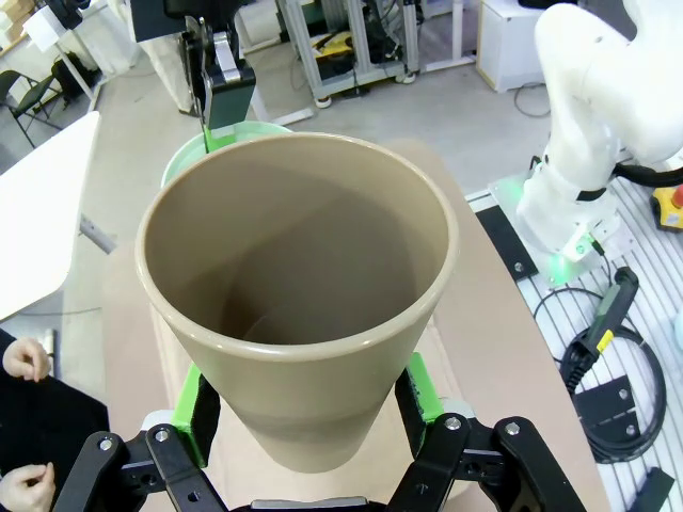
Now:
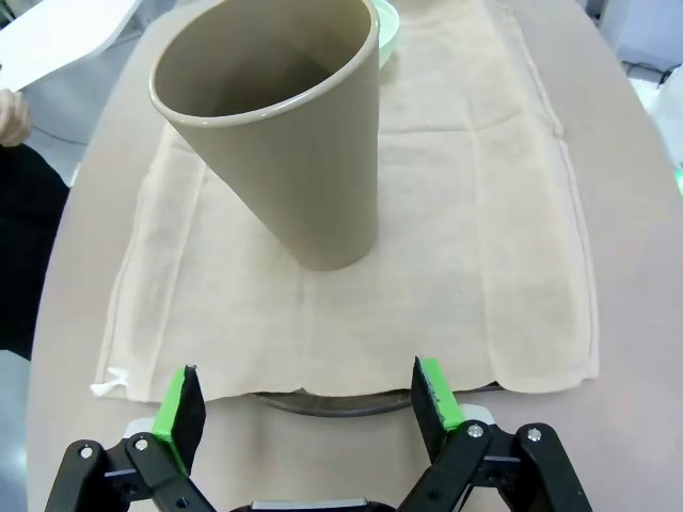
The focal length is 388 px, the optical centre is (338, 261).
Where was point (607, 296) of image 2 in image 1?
[482, 399]
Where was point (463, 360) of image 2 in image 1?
[396, 473]
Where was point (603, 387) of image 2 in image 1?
hidden
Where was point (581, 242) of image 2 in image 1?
[455, 372]
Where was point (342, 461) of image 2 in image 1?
out of view
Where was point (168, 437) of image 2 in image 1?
on the gripper
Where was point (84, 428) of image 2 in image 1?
out of view
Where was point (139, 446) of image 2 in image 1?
on the gripper
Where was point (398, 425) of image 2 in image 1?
out of view
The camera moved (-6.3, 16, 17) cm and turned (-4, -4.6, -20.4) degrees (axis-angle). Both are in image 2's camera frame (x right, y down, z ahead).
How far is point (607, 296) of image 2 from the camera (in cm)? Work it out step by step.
Match in image 1: (482, 399)
Lens distortion: too large to triangulate
Depth ≈ 24.1 cm
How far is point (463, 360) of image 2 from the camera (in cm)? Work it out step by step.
Match in image 1: (396, 473)
Lens distortion: too large to triangulate
Depth ≈ 22.7 cm
